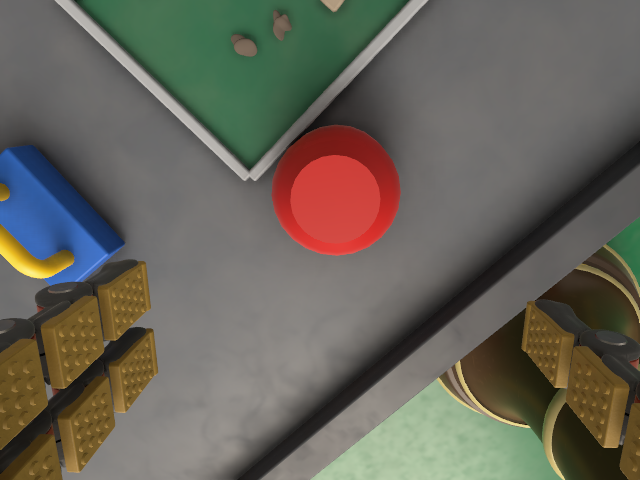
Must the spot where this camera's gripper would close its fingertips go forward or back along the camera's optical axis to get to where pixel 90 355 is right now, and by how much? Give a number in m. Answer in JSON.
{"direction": "back", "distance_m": 0.038}

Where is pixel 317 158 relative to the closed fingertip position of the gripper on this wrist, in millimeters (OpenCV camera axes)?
(-7, -75, 94)

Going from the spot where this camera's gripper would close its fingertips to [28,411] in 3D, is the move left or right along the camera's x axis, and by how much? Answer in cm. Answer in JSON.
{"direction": "left", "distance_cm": 7.2}

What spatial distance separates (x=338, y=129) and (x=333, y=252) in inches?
2.95

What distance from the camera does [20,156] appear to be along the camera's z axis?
1.018 feet

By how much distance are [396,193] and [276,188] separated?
0.238 ft

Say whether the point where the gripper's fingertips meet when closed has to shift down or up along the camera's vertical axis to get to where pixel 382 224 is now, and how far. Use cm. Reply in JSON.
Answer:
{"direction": "up", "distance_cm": 3.8}

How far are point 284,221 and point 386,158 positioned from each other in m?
0.072

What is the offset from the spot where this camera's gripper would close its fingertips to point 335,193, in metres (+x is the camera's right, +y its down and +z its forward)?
(0.004, -0.055, 0.099)

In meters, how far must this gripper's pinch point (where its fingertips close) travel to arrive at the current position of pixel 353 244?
0.117

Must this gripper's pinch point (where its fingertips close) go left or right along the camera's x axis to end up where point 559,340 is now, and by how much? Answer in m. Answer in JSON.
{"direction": "right", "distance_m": 0.066}

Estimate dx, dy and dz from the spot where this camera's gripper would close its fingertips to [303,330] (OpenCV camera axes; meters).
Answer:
(-0.018, 0.042, 0.196)

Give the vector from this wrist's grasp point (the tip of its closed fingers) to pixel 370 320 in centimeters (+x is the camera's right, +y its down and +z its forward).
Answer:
(3.4, 3.4, 19.1)

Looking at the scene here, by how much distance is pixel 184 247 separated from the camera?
0.348 meters

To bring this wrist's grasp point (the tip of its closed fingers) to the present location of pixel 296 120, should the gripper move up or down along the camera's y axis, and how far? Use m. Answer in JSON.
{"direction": "up", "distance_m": 0.109}

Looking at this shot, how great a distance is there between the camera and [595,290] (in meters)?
1.001

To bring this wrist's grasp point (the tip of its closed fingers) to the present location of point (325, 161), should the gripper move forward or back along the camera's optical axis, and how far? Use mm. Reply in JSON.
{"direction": "forward", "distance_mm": 94}

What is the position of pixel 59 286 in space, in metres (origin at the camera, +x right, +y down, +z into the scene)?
(-0.076, 0.014, 0.135)

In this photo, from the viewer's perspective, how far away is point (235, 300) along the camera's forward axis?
358mm

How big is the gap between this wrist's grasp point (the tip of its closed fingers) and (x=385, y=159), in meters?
0.136
